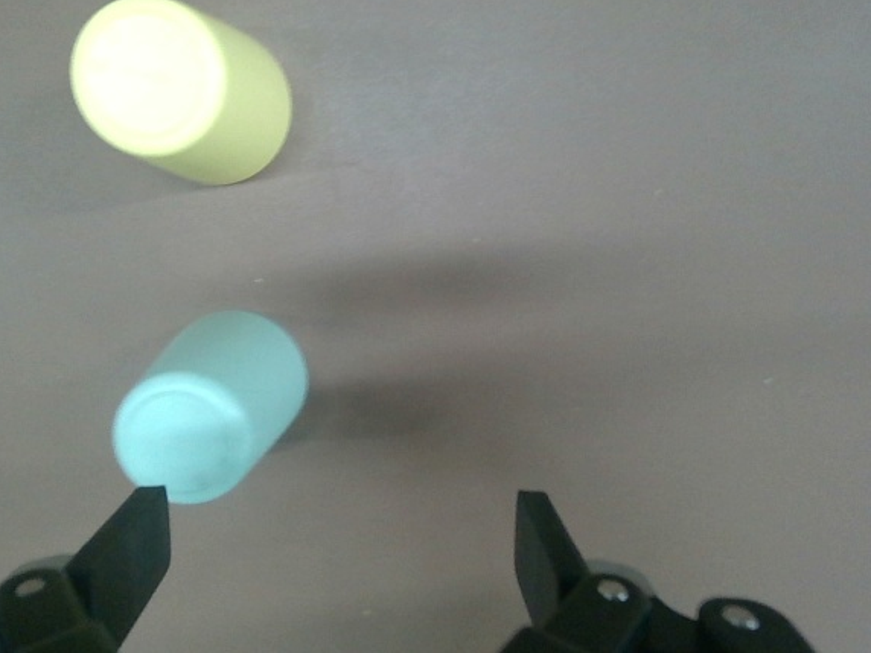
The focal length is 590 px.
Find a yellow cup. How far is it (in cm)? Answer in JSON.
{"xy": [175, 89], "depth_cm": 21.1}
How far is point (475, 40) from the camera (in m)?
0.284
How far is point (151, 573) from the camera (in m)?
0.139
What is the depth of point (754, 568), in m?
0.327
